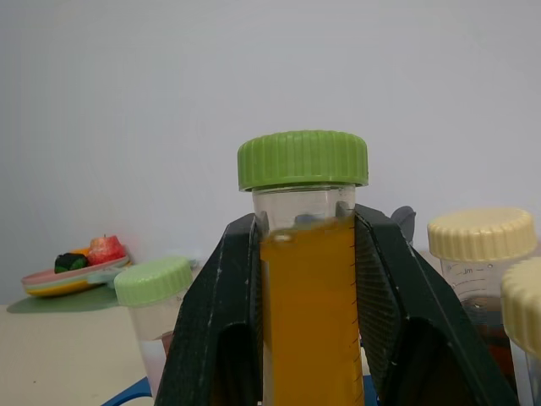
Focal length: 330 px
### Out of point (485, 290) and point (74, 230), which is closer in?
point (485, 290)

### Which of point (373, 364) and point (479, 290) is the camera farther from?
point (479, 290)

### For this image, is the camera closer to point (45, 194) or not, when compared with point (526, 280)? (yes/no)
No

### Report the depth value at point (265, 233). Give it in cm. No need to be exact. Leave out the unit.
8

